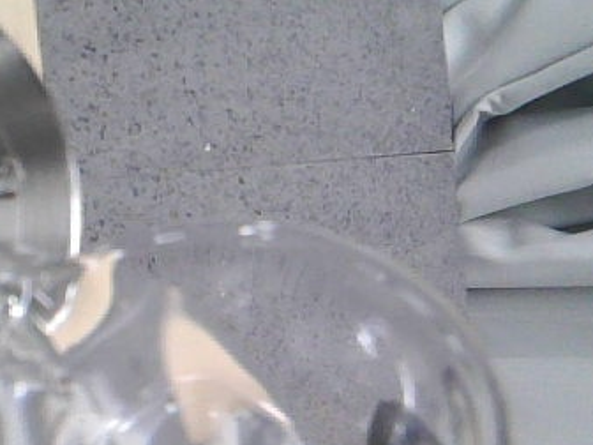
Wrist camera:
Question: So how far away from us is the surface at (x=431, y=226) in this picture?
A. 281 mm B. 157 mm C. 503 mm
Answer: C

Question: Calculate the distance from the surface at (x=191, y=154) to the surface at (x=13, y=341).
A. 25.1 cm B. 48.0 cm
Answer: A

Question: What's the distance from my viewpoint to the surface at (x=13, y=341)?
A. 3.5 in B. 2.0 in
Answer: A

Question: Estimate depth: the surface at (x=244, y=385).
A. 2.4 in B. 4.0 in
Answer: B

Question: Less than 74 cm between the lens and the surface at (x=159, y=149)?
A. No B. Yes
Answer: B

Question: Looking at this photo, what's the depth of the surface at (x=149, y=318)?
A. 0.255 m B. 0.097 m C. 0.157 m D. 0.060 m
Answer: B

